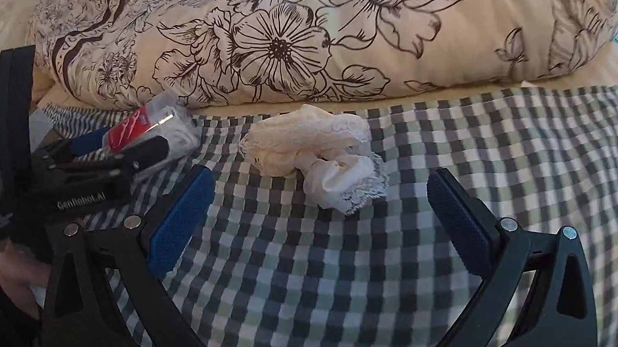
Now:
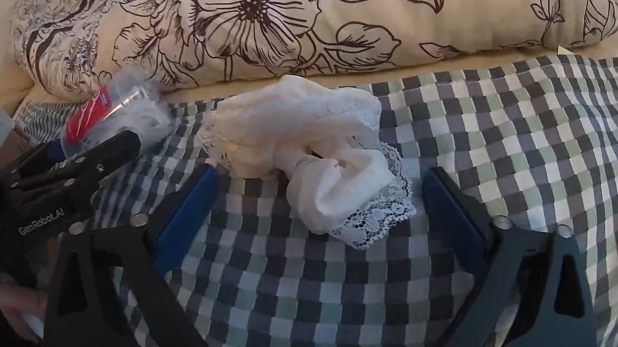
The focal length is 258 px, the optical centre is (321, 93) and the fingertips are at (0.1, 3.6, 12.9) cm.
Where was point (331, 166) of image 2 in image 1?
[332, 165]
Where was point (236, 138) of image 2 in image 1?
[269, 147]
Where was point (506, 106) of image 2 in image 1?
[470, 126]
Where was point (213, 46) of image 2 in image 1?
[247, 76]
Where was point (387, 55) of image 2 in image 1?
[380, 89]
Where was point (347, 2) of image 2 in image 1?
[351, 49]
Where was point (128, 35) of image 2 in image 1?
[169, 59]
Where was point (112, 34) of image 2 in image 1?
[152, 55]
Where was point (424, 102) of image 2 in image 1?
[405, 122]
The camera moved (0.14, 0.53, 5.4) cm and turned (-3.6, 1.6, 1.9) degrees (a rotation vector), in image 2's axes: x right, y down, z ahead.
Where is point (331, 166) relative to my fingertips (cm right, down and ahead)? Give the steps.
Match in image 1: (332, 165)
Lens distortion: too large to triangulate
Depth by eye ≈ 9.1 cm
Right of the camera = (x - centre x) × depth / focal length = (331 - 321) × 9.1 / 258 = 0.4 cm
Down from the camera = (y - centre y) × depth / focal length = (166 - 93) × 9.1 / 258 = 2.6 cm
From the fingertips = (right, down, depth) - fingertips = (0.4, 2.6, 9.1) - (0.1, 3.6, 12.9) = (0.3, -1.0, -3.8) cm
If I closed now, would that point be between the fingertips? no
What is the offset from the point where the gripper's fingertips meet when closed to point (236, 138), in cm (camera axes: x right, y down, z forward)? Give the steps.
Match in image 1: (269, 147)
Lens distortion: small
Without the rotation = (269, 147) rotated by (3.6, -1.6, -1.9) degrees = (264, 132)
Parallax in x = 264 - 236 = 28 px
Pixels from centre = 264 - 321 = -57 px
Depth = (focal length × move right - pixels from centre × move ahead) / parallax = (258 × 0.14 - (-57) × 5.4) / 28 = (36.12 - (-307.8)) / 28 = 343.92 / 28 = 12.3 cm
Right of the camera ≈ -4.3 cm
Down from the camera ≈ 2.3 cm
From the fingertips = (right, down, depth) - fingertips = (-4.3, 2.3, 12.3) - (0.1, 3.6, 12.9) = (-4.4, -1.3, -0.6) cm
If I closed now, would that point be between the fingertips? maybe
